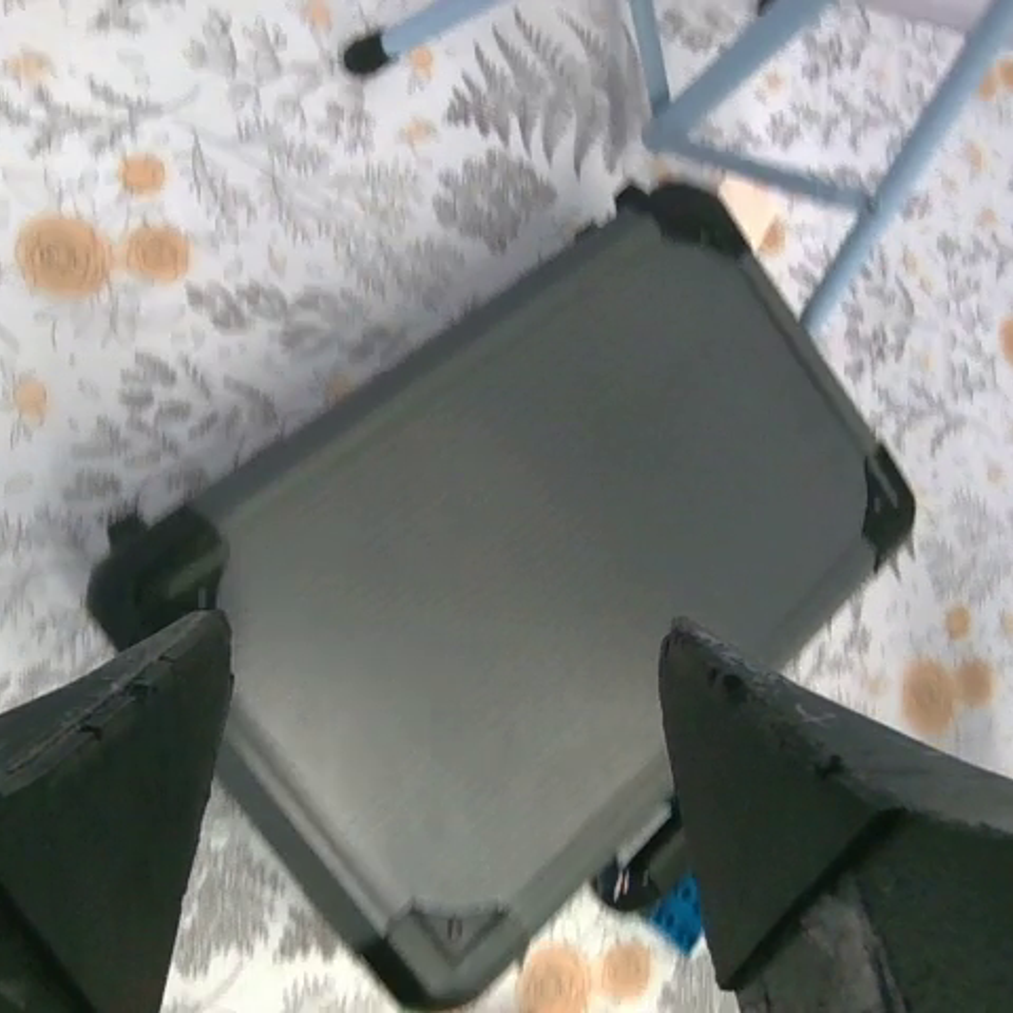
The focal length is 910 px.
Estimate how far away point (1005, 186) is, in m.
0.644
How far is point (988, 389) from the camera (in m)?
0.608
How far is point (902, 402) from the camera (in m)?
0.576
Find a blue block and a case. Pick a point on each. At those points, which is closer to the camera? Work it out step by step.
Blue block: pixel (674, 916), depth ≈ 45.4 cm
Case: pixel (606, 473), depth ≈ 37.5 cm
Compare the depths: 37.5 < 45.4
Closer to the camera: case
